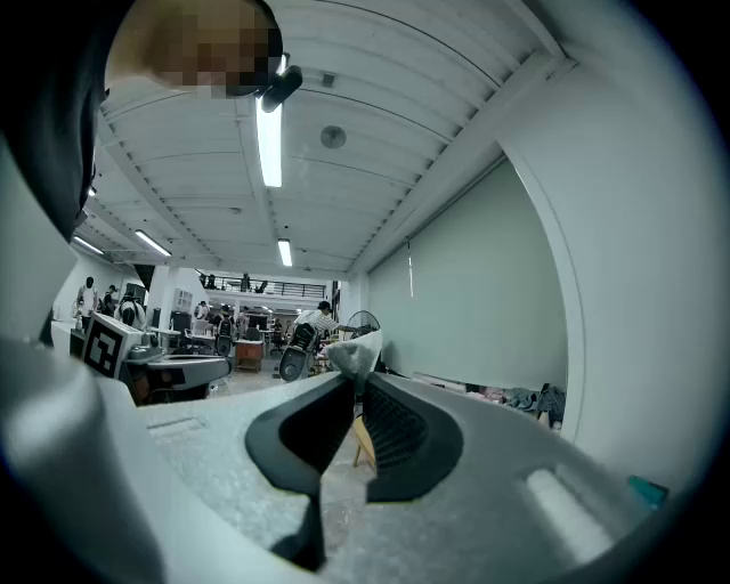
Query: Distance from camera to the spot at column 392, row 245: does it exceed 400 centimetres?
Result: no
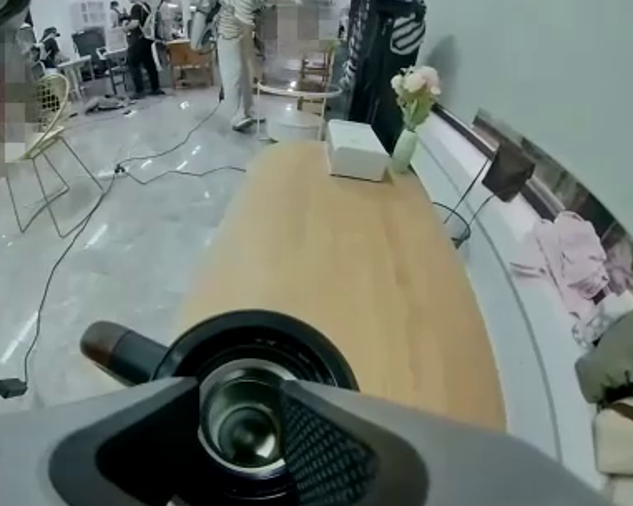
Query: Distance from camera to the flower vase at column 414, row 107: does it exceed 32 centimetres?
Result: yes
